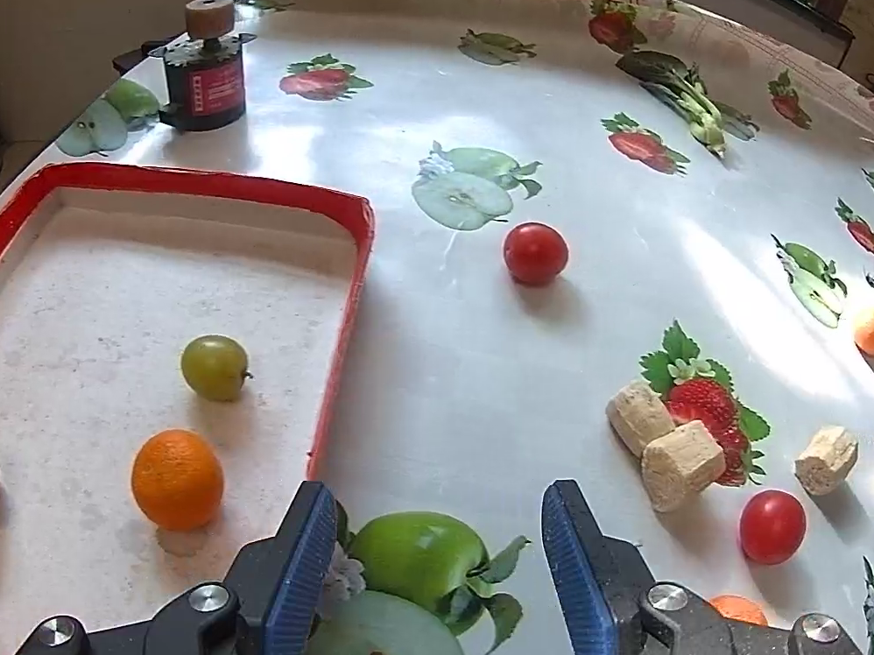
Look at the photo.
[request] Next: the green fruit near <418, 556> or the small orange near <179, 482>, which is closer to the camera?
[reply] Looks like the small orange.
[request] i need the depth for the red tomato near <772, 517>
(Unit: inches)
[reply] 7.4 inches or so.
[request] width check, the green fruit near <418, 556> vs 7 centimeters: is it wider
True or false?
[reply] False
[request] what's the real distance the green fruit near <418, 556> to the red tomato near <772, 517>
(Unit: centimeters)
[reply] Close to 14.8 centimeters.
